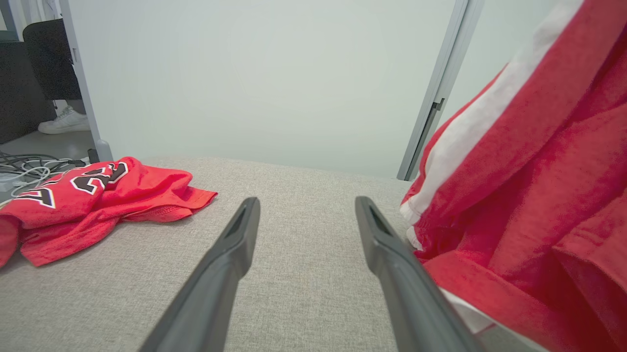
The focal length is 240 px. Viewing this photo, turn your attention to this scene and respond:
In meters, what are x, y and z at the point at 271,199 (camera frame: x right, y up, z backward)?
(-0.061, -0.018, -0.343)

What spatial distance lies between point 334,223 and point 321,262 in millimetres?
70

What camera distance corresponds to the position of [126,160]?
316 mm

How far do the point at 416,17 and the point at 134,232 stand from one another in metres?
0.727

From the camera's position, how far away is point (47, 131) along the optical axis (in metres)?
1.238

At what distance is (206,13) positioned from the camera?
0.583 meters

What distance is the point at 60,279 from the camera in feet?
0.660

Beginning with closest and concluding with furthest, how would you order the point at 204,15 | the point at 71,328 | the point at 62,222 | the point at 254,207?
the point at 254,207
the point at 71,328
the point at 62,222
the point at 204,15

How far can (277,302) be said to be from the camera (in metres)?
0.208

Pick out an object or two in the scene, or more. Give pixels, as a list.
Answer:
- hanging garment (528, 195)

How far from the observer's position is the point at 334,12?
1.900 feet

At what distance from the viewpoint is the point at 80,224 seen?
227 millimetres

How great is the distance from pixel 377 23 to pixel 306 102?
264 millimetres

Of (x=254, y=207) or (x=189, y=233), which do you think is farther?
(x=189, y=233)

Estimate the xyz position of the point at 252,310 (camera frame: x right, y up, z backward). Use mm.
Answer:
(-52, -104, -200)

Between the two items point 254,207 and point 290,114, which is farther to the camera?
point 290,114

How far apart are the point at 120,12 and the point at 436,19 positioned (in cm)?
79.9

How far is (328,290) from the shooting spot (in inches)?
8.78
